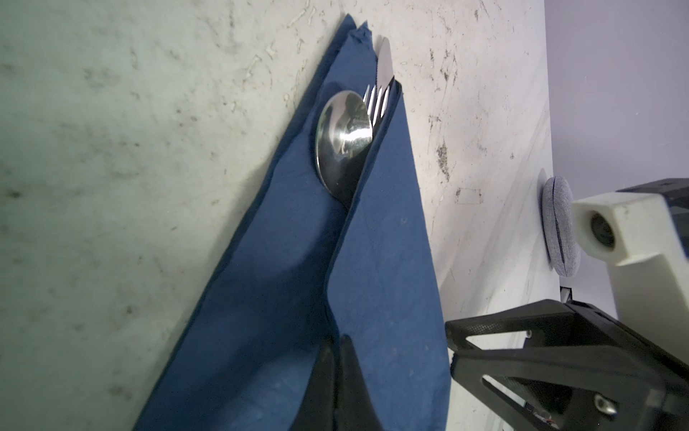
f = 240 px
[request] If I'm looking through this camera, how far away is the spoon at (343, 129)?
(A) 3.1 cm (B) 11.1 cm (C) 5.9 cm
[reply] (B)
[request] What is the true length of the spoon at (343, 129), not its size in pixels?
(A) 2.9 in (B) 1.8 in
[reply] (B)
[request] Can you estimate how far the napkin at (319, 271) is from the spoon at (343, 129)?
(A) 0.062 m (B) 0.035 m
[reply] (A)
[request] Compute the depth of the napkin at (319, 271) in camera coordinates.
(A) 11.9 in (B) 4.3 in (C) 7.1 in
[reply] (B)
